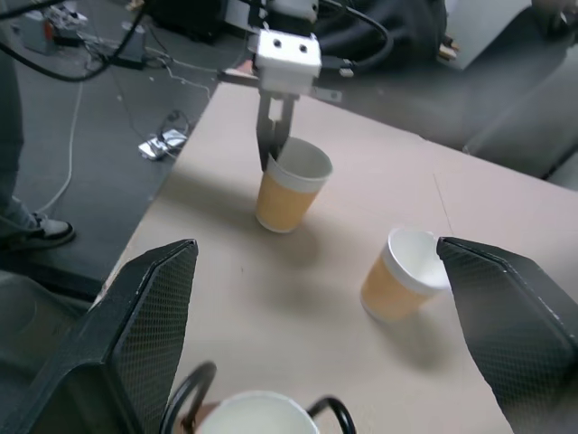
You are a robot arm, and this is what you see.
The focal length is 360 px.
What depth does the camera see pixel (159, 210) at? 0.378 meters.
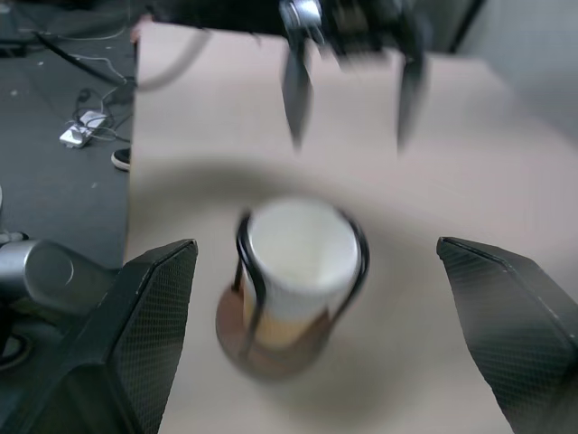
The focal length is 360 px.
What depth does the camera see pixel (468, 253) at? 0.088 meters.
